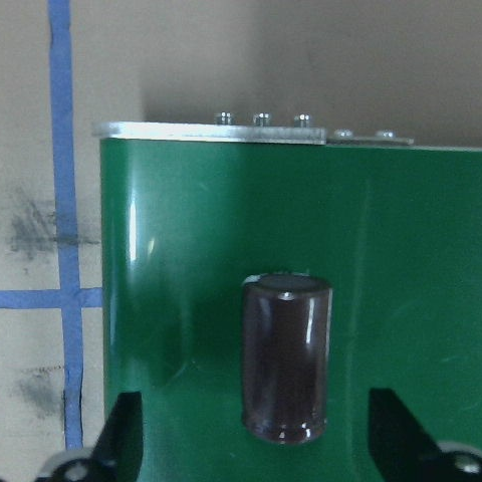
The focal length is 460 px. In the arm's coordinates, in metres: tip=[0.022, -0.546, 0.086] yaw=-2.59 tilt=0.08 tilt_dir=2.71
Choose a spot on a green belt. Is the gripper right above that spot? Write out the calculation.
Green belt: pixel (434, 261)
Spot straight below the gripper: (248, 392)
Offset right in the picture ~ 0.073 m
Offset up in the picture ~ 0.046 m
Picture right, in the arm's axes = (cos(yaw), sin(yaw)) = (cos(-2.59), sin(-2.59)) = (-0.852, -0.524)
Picture up, in the arm's axes = (-sin(yaw), cos(yaw)) = (0.524, -0.852)
Move = offset right * picture right + offset up * picture up = 0.073 * (-0.852, -0.524) + 0.046 * (0.524, -0.852) = (-0.038, -0.077) m
Target = tip + move = (0.022, -0.546) + (-0.038, -0.077) = (-0.016, -0.623) m
Length of the move = sqrt((-0.038)**2 + (-0.077)**2) = 0.086 m
Lined up (within 0.02 m)? 0.086 >= 0.02, so no
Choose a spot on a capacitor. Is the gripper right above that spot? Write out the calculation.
Capacitor: pixel (286, 358)
Spot straight below the gripper: (248, 392)
Offset right in the picture ~ 0.013 m
Offset up in the picture ~ 0.015 m
Picture right, in the arm's axes = (cos(yaw), sin(yaw)) = (cos(-2.59), sin(-2.59)) = (-0.852, -0.524)
Picture up, in the arm's axes = (-sin(yaw), cos(yaw)) = (0.524, -0.852)
Move = offset right * picture right + offset up * picture up = 0.013 * (-0.852, -0.524) + 0.015 * (0.524, -0.852) = (-0.003, -0.020) m
Target = tip + move = (0.022, -0.546) + (-0.003, -0.020) = (0.019, -0.566) m
Length of the move = sqrt((-0.003)**2 + (-0.020)**2) = 0.02022 m
Lined up (within 0.02 m)? 0.02022 >= 0.02, so no
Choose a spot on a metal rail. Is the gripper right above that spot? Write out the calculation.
Metal rail: pixel (223, 130)
Spot straight below the gripper: (248, 392)
Offset right in the picture ~ -0.007 m
Offset up in the picture ~ 0.095 m
Picture right, in the arm's axes = (cos(yaw), sin(yaw)) = (cos(-2.59), sin(-2.59)) = (-0.852, -0.524)
Picture up, in the arm's axes = (-sin(yaw), cos(yaw)) = (0.524, -0.852)
Move = offset right * picture right + offset up * picture up = -0.007 * (-0.852, -0.524) + 0.095 * (0.524, -0.852) = (0.056, -0.077) m
Target = tip + move = (0.022, -0.546) + (0.056, -0.077) = (0.078, -0.623) m
Length of the move = sqrt(0.056**2 + (-0.077)**2) = 0.095 m
Lined up (within 0.02 m)? 0.095 >= 0.02, so no
